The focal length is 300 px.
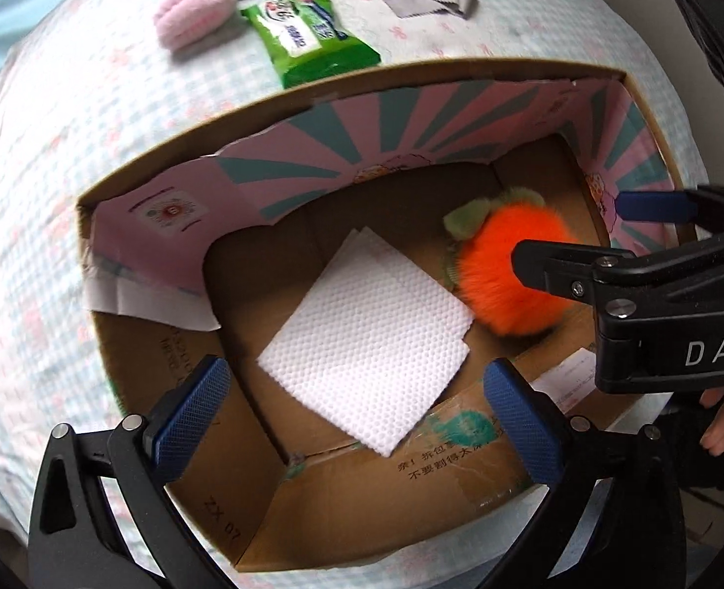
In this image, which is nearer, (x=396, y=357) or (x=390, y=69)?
(x=390, y=69)

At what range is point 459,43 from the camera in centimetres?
17.9

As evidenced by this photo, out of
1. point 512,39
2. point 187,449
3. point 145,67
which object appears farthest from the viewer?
point 512,39

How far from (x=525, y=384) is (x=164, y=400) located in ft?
0.381

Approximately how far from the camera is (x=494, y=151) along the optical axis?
163 millimetres

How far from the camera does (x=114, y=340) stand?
0.084m

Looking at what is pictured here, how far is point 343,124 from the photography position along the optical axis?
106 millimetres

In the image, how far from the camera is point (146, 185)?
89mm

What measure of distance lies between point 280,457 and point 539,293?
0.582 feet

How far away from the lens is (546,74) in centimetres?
9.5

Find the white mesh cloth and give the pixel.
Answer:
[366,336]

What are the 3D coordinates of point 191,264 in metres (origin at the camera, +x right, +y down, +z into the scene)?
(-0.094, -0.015, 0.149)

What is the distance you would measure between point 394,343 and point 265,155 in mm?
120

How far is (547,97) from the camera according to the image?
113 millimetres

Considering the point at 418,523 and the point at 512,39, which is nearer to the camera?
the point at 418,523

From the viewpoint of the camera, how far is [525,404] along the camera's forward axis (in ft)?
0.259

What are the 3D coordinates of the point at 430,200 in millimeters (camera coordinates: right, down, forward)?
(42, -57, 177)

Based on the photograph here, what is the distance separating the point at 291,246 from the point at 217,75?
0.495 feet
